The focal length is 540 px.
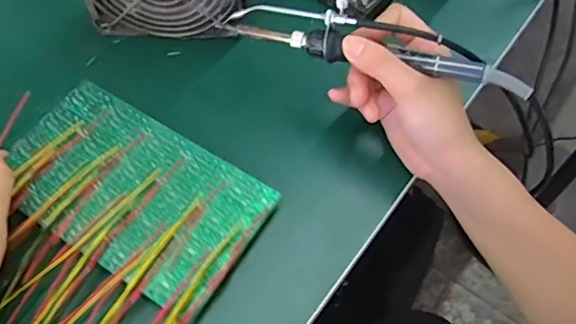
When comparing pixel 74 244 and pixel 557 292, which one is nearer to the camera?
pixel 74 244

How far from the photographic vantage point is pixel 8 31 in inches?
16.84

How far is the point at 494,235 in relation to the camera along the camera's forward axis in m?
0.379

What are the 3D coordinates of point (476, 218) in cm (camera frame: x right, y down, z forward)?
(13.4, 4.0, 37.7)

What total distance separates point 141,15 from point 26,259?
0.202m

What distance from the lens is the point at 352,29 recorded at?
1.170 ft

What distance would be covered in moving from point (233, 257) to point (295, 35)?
15.6cm

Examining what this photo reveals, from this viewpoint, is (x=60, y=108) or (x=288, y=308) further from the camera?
(x=60, y=108)

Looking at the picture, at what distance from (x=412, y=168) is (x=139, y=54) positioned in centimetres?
23.7

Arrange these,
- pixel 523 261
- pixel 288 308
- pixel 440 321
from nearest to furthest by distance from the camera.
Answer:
pixel 288 308
pixel 523 261
pixel 440 321

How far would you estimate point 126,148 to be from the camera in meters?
0.382

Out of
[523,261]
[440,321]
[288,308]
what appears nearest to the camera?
[288,308]

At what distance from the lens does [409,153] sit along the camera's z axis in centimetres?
37.3

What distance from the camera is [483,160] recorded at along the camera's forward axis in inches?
14.26

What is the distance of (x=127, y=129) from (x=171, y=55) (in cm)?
8.5

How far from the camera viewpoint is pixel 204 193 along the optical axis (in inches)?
14.43

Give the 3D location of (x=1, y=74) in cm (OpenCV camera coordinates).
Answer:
(-21.7, -6.6, 41.8)

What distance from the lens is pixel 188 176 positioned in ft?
1.225

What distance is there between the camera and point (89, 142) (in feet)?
1.261

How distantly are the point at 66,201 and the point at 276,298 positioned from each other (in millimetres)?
153

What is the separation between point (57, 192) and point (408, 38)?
0.254m

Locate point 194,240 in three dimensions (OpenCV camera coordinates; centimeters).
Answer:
(-6.0, 5.0, 35.0)

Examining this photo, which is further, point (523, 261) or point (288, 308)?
point (523, 261)
